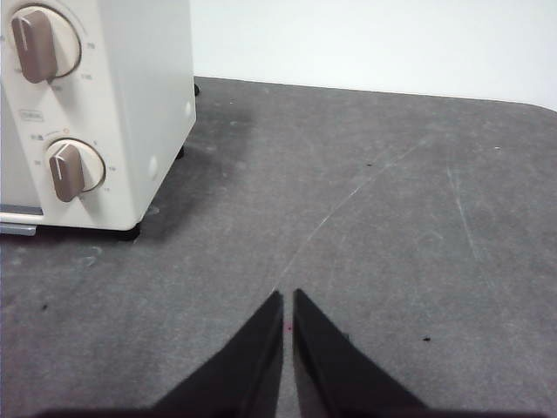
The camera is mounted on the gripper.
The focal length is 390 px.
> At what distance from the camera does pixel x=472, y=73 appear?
669mm
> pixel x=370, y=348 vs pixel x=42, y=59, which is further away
pixel x=370, y=348
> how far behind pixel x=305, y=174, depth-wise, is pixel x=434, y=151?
75mm
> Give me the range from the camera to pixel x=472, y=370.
239mm
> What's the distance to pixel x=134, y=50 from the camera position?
251mm
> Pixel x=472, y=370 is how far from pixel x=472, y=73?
583mm
